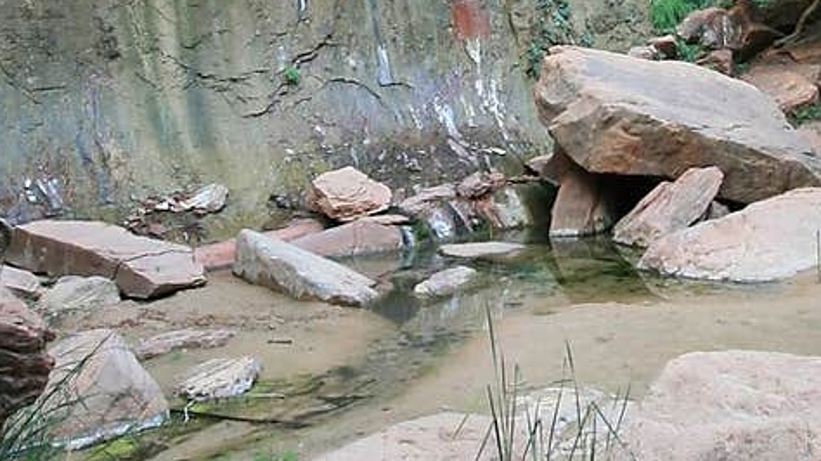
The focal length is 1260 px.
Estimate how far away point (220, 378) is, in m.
4.602
